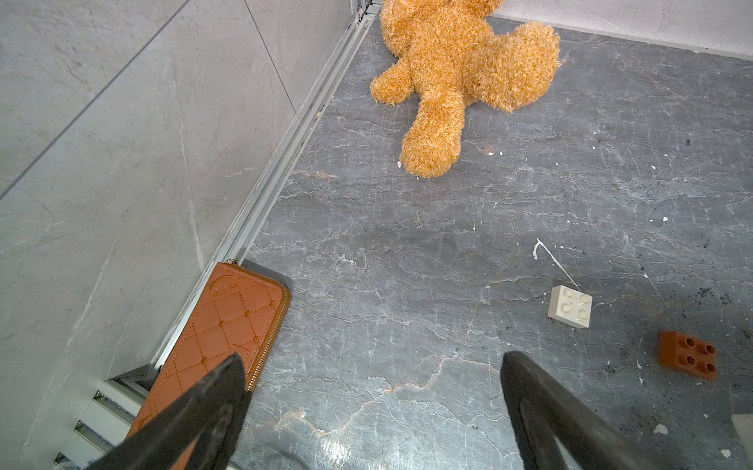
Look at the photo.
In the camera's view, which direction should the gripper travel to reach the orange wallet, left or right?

Left

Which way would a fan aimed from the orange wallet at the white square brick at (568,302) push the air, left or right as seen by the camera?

Right

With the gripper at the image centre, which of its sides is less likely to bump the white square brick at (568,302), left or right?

Left

